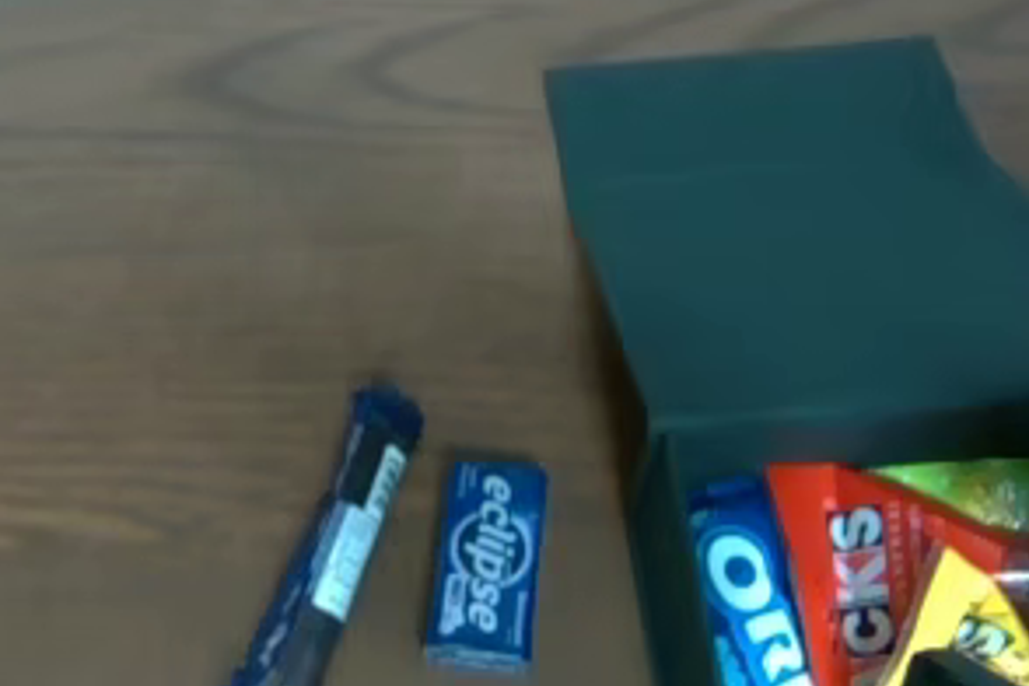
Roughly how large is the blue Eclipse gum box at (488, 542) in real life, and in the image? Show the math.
Real size: about 7.9 cm
Opposite edges: (476, 666), (496, 464)
Apparent size = sqrt((496 - 476)^2 + (666 - 464)^2) = 203 px
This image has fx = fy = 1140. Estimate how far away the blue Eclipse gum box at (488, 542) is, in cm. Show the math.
Distance = focal length * real size / apparent size = 1140 * 7.9 / 203 = 44.4 cm
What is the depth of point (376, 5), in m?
0.62
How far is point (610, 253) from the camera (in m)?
0.49
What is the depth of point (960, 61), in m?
0.57
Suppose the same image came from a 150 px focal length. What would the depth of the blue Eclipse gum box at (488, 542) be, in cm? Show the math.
Distance = focal length * real size / apparent size = 150 * 7.9 / 203 = 5.8 cm
